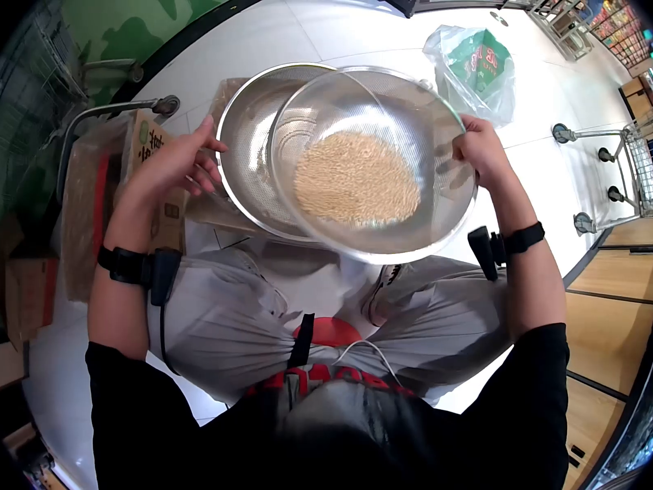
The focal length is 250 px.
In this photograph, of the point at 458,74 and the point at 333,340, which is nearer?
the point at 458,74

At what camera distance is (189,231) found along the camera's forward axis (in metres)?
0.773

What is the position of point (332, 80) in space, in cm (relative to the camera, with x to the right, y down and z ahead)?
(1.3, -38.1, 49.0)

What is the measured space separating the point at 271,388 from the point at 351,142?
381mm

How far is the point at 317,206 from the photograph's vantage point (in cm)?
34.5

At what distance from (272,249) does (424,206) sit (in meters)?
0.523

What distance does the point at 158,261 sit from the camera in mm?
245

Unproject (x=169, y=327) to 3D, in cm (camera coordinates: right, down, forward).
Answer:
(-21.2, 11.0, 27.4)

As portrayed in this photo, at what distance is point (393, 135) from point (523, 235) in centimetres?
25.5

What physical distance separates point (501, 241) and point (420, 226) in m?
0.120

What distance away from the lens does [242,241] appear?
765 millimetres

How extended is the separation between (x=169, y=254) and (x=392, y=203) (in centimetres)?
31.1

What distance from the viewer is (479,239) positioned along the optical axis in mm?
275

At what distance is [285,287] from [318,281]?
11.0 cm

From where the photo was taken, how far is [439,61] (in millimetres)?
337

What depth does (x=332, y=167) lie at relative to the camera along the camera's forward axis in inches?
13.87

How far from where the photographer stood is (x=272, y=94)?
0.468 m

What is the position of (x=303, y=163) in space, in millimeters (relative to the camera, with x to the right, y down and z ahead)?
(-33, -116, 346)

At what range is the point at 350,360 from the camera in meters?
0.448
